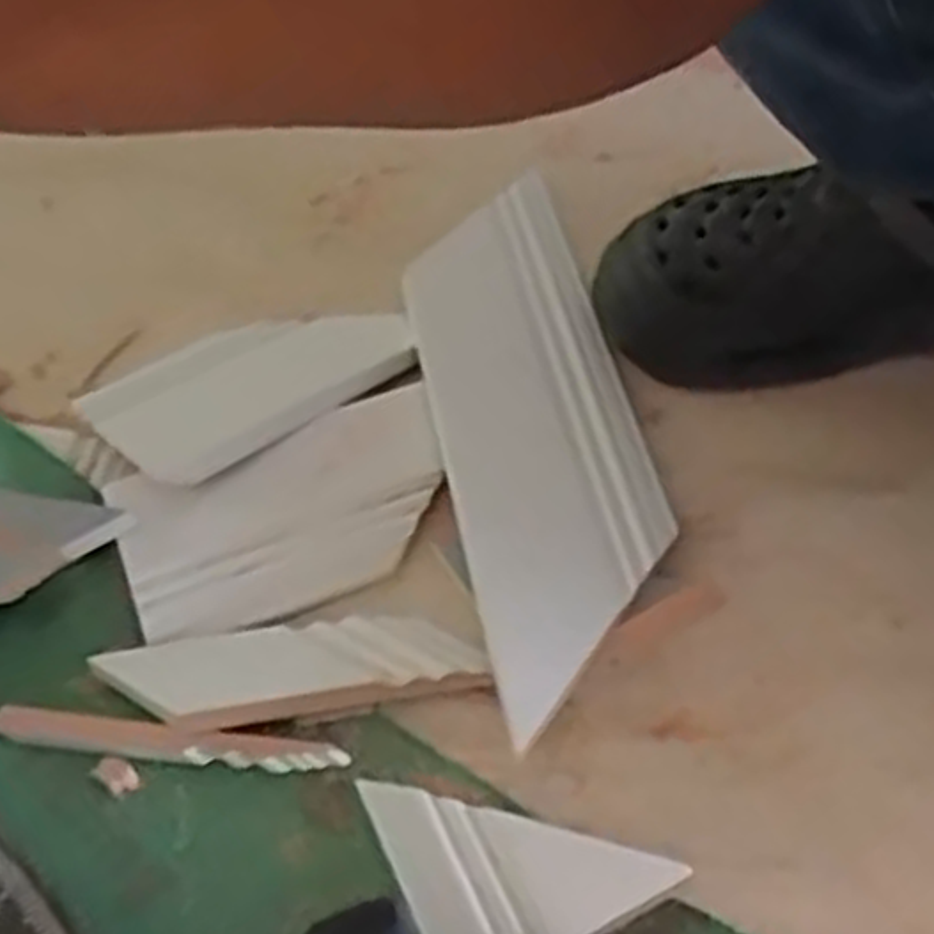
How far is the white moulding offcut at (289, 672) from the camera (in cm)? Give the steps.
Opposite edges: (123, 695), (474, 644)
Physical span ~ 15.2 cm
Apparent span = sqrt((474 - 123)**2 + (695 - 644)**2) = 355 px
Focal length ~ 1250 px
Depth = focal length * physical span / apparent span = 1250 * 15.2 / 355 = 53.5 cm
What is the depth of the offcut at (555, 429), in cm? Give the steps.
Opposite edges: (533, 175), (515, 752)
Physical span ~ 28.1 cm
Apparent span = sqrt((533 - 515)**2 + (752 - 175)**2) = 577 px
Depth = focal length * physical span / apparent span = 1250 * 28.1 / 577 = 60.9 cm
